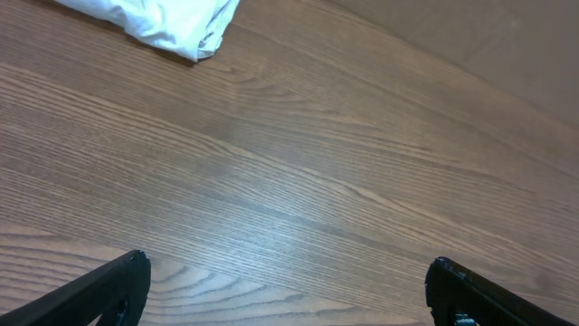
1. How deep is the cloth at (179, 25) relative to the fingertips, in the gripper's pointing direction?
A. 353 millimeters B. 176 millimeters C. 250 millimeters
A. 353 millimeters
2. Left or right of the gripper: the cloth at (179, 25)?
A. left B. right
A. left
